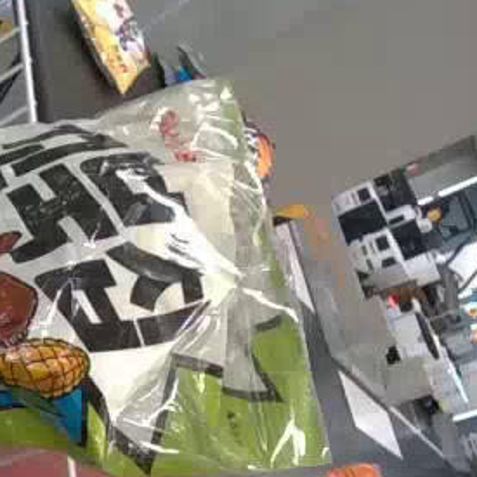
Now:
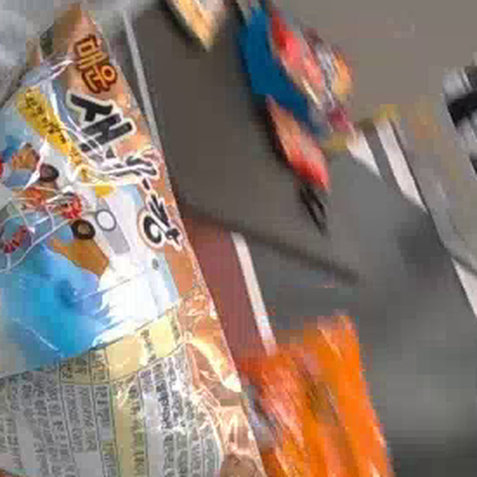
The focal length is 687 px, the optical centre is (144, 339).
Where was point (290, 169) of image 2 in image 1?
hidden
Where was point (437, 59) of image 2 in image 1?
[351, 162]
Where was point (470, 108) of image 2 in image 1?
[363, 232]
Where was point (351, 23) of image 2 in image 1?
[271, 110]
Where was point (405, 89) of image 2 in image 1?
[316, 186]
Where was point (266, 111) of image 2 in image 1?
hidden
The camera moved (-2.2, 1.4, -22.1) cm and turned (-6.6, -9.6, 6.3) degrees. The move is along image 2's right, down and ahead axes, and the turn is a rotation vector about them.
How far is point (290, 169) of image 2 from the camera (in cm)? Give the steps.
Same point in image 1: hidden, so can't triangulate
Depth ≈ 146.6 cm
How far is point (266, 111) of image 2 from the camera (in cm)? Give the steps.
Same point in image 1: hidden, so can't triangulate
Depth ≈ 149.0 cm
